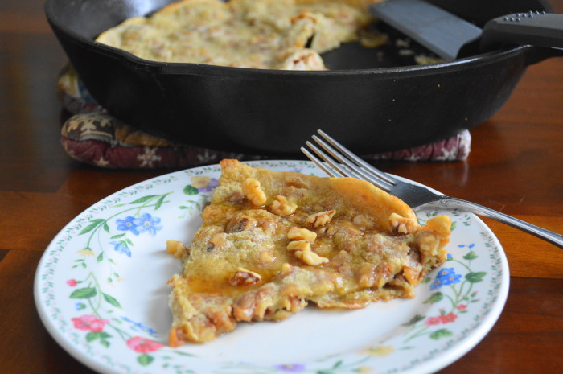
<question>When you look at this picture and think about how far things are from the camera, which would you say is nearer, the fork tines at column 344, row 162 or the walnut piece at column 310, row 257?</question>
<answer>I'd say the walnut piece.</answer>
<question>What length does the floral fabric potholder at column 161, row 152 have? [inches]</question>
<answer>I'd guess 8.7 inches.</answer>
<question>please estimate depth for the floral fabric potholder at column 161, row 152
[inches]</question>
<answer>Estimated at 21.8 inches.</answer>
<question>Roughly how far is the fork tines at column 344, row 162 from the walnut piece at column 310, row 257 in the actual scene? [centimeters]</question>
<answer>They're about 8.9 centimeters apart.</answer>
